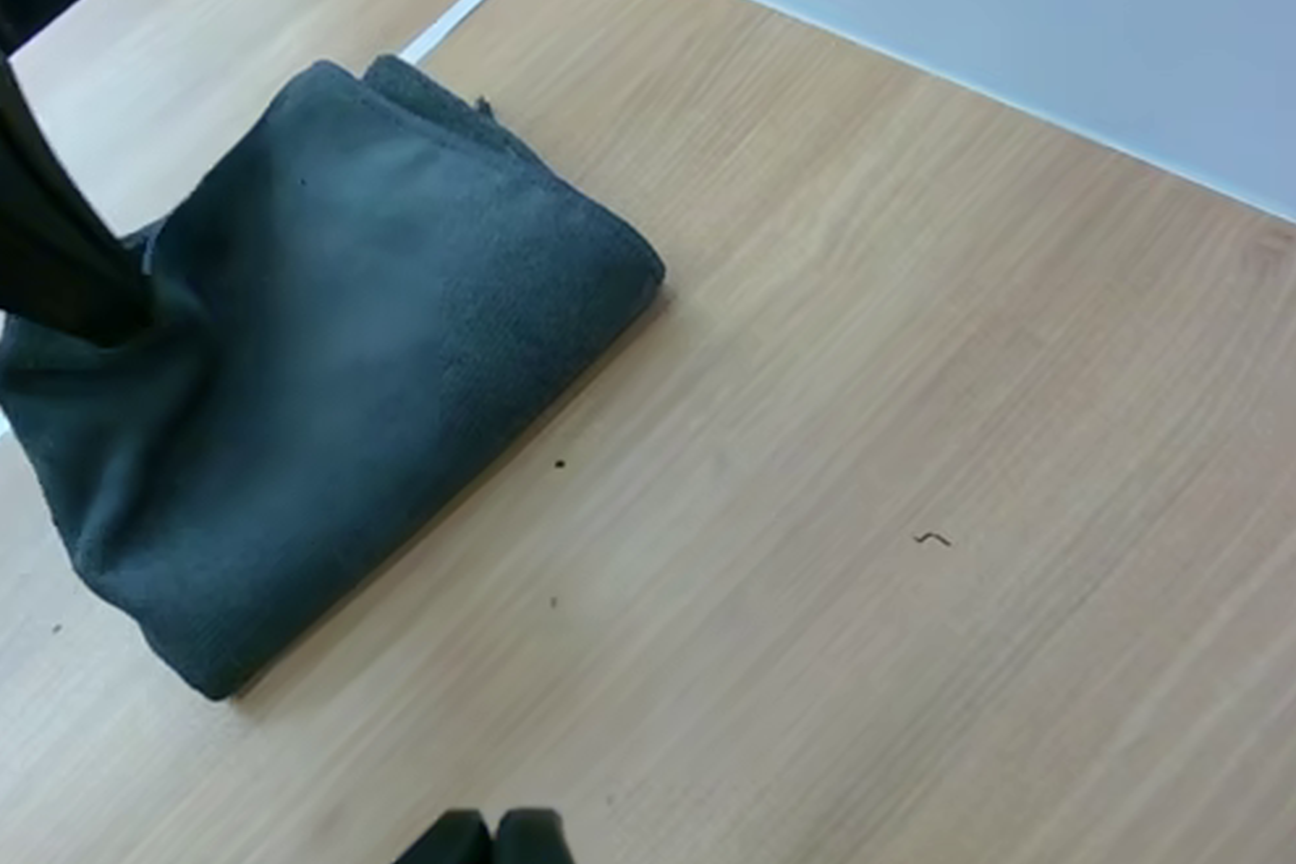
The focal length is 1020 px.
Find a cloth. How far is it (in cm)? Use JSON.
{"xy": [386, 286], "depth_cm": 34.0}
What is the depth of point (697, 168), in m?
0.372
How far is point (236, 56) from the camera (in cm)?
47.5
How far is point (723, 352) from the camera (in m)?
0.335
